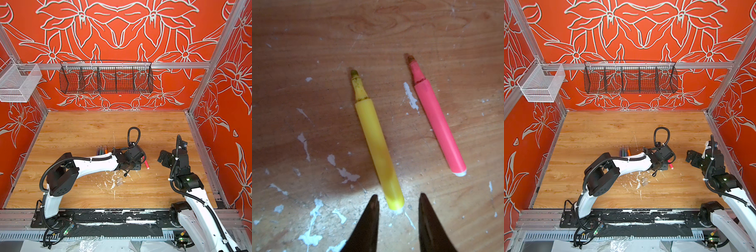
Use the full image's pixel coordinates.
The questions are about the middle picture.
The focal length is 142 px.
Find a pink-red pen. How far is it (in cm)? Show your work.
Pixel: (437, 118)
Edges: (408, 55), (462, 176)
Span in the image = sqrt((462 - 408)**2 + (176 - 55)**2) = 133 px
True span ~ 12.4 cm
Depth = focal length * true span / span in the image = 142 * 12.4 / 133 = 13.2 cm
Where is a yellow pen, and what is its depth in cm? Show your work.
Pixel: (376, 139)
Edges: (352, 70), (398, 211)
Span in the image = sqrt((398 - 352)**2 + (211 - 70)**2) = 148 px
True span ~ 12.1 cm
Depth = focal length * true span / span in the image = 142 * 12.1 / 148 = 11.6 cm
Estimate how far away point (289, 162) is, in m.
0.115
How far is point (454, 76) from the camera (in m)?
0.156
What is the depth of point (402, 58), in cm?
14.0
